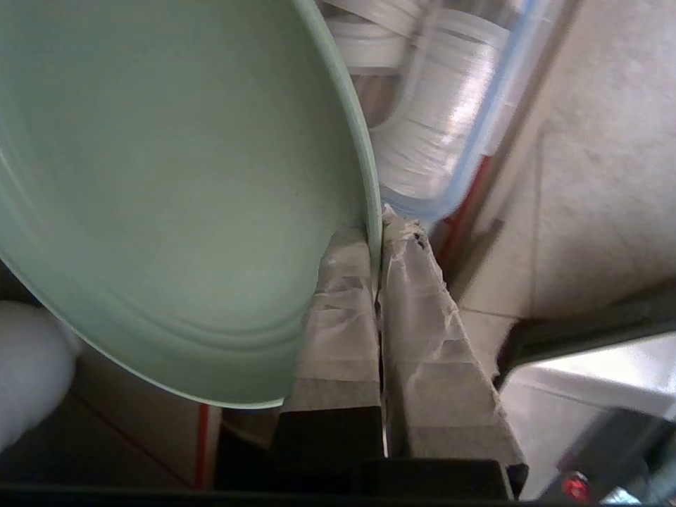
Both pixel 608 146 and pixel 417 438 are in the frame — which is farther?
pixel 608 146

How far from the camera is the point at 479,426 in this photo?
70 mm

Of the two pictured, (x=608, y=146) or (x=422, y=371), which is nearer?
(x=422, y=371)

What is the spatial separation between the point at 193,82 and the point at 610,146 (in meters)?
0.576

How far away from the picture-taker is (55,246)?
20.5 cm

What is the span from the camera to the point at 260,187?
0.536 ft

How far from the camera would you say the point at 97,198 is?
19.8 cm

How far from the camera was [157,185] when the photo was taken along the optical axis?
0.186 meters

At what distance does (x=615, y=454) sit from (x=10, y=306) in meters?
0.597

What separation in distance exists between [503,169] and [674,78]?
209 millimetres

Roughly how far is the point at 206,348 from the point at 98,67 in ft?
0.396

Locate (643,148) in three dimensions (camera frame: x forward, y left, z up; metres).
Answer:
(0.548, -0.375, 0.128)

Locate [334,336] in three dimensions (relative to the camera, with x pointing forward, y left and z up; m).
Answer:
(0.091, 0.001, -0.017)

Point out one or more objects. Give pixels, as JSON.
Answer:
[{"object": "clear box", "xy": [448, 106]}]

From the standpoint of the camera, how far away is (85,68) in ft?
0.539

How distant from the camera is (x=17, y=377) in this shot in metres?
0.336

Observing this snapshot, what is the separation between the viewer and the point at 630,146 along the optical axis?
55.4cm

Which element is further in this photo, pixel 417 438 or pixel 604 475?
pixel 604 475
